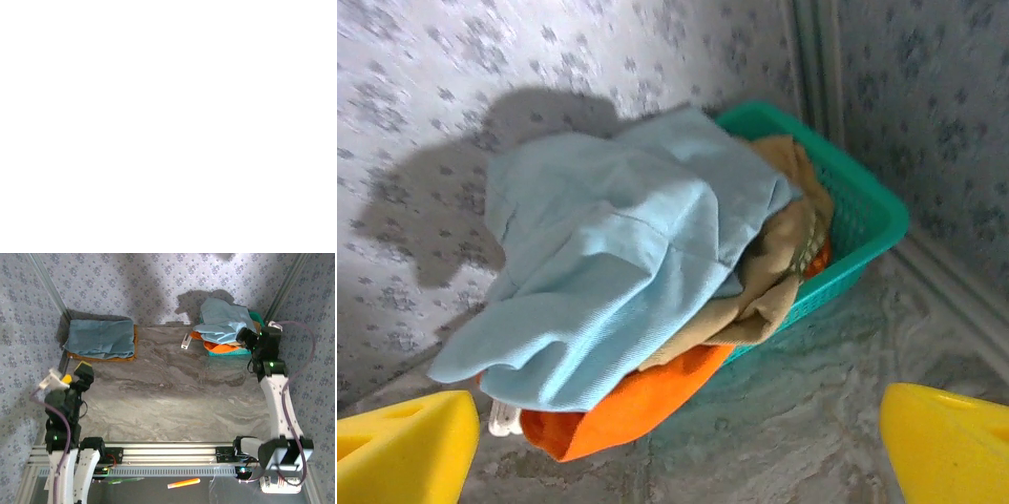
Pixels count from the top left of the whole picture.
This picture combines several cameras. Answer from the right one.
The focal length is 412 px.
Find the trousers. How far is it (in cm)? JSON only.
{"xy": [622, 253], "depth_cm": 29.1}
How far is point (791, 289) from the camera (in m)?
0.319
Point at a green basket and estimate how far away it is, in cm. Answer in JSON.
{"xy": [862, 225], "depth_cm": 36.8}
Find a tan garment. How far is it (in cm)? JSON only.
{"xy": [778, 273], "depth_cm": 33.4}
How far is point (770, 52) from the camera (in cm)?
47.6
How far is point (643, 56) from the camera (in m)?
0.430
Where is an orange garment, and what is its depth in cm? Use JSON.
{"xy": [632, 403], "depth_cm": 29.1}
